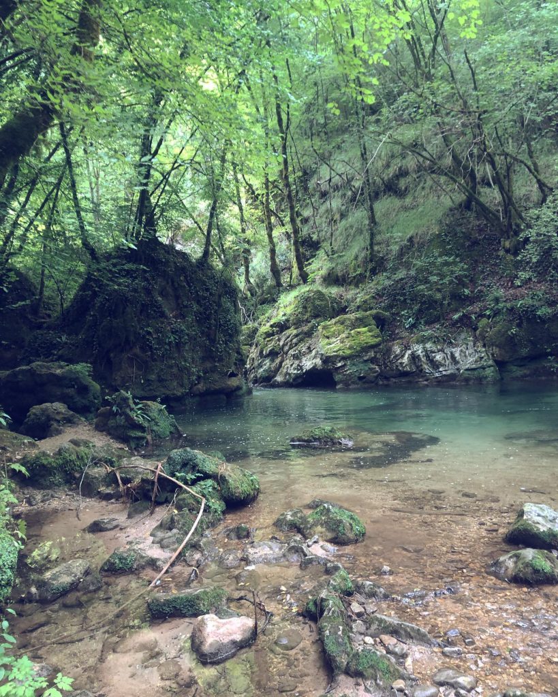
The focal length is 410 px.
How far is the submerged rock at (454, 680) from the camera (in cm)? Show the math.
Edge pixels: (433, 675), (476, 684)
True size ≈ 25.1 cm
Size in pixels = √((476 - 433)² + (684 - 675)²) = 44 px
Depth = focal length · true size / size in pixels = 410 · 25.1 / 44 = 233.9 cm
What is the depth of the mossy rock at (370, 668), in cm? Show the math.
Edge pixels: (347, 662), (401, 676)
True size ≈ 33.4 cm
Size in pixels = √((401 - 347)² + (676 - 662)²) = 56 px
Depth = focal length · true size / size in pixels = 410 · 33.4 / 56 = 244.5 cm
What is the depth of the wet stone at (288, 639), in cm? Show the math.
Edge pixels: (275, 640), (302, 640)
True size ≈ 18.3 cm
Size in pixels = 302 - 275 = 27 px
Depth = focal length · true size / size in pixels = 410 · 18.3 / 27 = 277.9 cm
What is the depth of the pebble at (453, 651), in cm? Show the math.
Edge pixels: (441, 652), (463, 652)
True size ≈ 13.9 cm
Size in pixels = 463 - 441 = 22 px
Depth = focal length · true size / size in pixels = 410 · 13.9 / 22 = 259.0 cm
